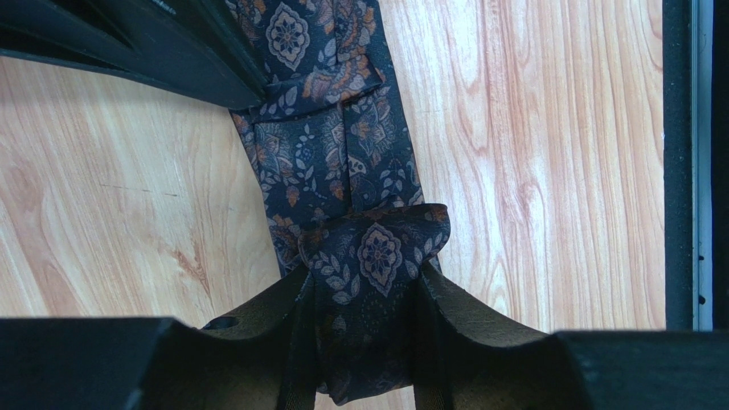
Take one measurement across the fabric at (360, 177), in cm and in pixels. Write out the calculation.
Real size: about 6.2 cm
Endpoints: (265, 207), (414, 161)
Apparent size = sqrt((414 - 265)^2 + (207 - 161)^2) = 156 px
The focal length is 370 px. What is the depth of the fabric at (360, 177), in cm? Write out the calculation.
Depth = focal length * real size / apparent size = 370 * 6.2 / 156 = 14.7 cm
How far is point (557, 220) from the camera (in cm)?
15.7
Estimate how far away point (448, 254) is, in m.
0.16
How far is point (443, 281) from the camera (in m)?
0.11
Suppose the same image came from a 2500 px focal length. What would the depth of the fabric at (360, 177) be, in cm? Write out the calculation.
Depth = focal length * real size / apparent size = 2500 * 6.2 / 156 = 99.4 cm
